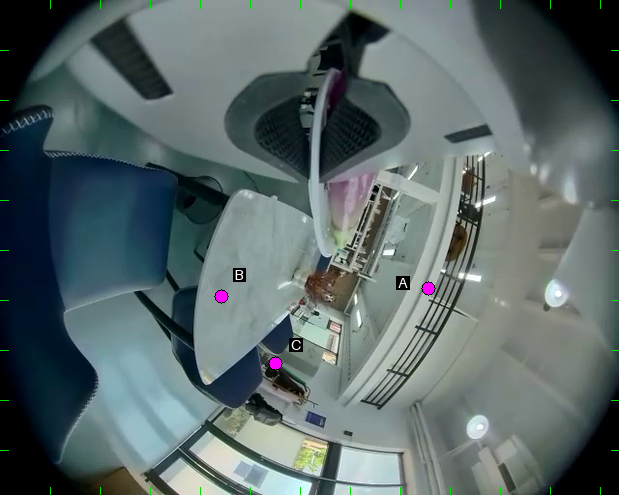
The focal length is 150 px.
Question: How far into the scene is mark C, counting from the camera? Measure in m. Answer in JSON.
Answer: {"answer_m": 3.39}

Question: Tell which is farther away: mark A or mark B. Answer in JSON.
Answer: {"answer": "mark A"}

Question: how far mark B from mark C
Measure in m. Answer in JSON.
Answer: {"answer_m": 4.37}

